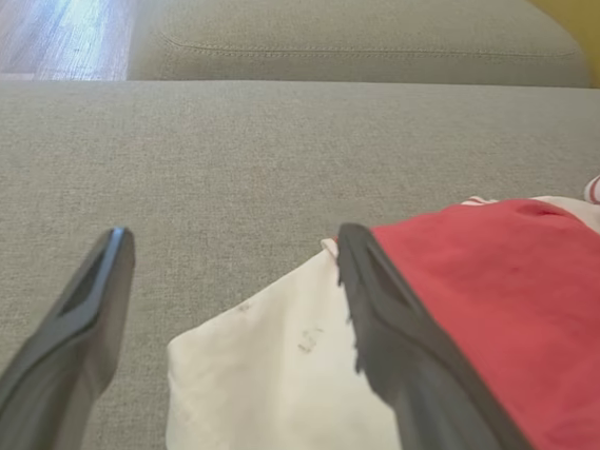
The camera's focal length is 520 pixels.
**Question:** Checking: how far is the white sleeve located at (x=273, y=417) from my camera right now in millimeters?
**Answer:** 178 millimeters

**Question:** Can you estimate how far the surface at (x=438, y=115) is from the white sleeve located at (x=273, y=417) in millimeters?
**Answer:** 266 millimeters

**Question:** Please tell me the depth of the surface at (x=293, y=344) as seen from the camera. Measure in millimeters.
**Answer:** 197 millimeters

**Question:** Which is further into the scene, the surface at (x=177, y=76) or the surface at (x=359, y=174)?
**Answer:** The surface at (x=177, y=76)

**Question:** Find the depth of the surface at (x=438, y=115). Measure in millimeters.
**Answer:** 375 millimeters

**Question:** What's the range from the camera to the surface at (x=180, y=349) in millimeters?
**Answer:** 178 millimeters

**Question:** How far does the surface at (x=204, y=0) lie from the point of view of this shot in millimeters?
**Answer:** 590 millimeters

